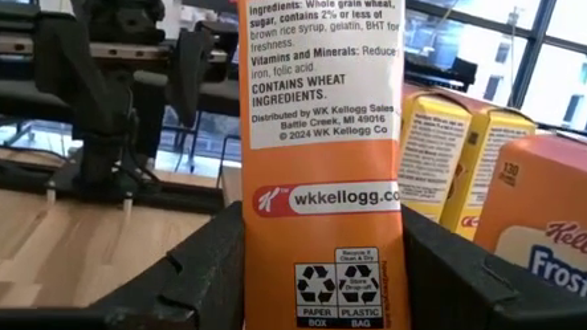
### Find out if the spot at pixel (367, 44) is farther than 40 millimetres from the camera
Yes

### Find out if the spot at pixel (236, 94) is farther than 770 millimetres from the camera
Yes

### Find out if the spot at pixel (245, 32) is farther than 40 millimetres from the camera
Yes

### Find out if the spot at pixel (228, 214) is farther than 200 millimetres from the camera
No

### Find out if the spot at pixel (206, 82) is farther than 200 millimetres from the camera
Yes

